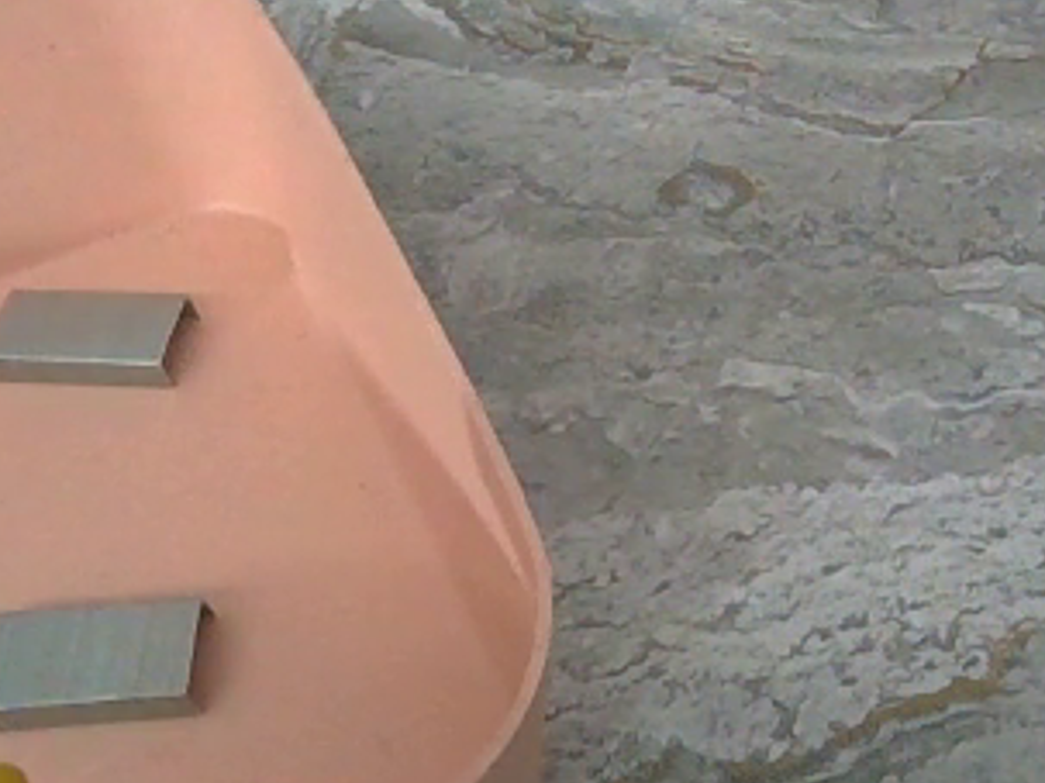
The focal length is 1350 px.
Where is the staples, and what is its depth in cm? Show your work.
Pixel: (91, 663)
Endpoints: (83, 606), (93, 723)
Size in the image = √((93 - 83)² + (723 - 606)²) = 117 px
Real size ≈ 1.4 cm
Depth = focal length × real size / size in the image = 1350 × 1.4 / 117 = 16.2 cm
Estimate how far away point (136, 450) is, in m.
0.18
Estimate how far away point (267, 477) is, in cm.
17.8
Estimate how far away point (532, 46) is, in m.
0.23
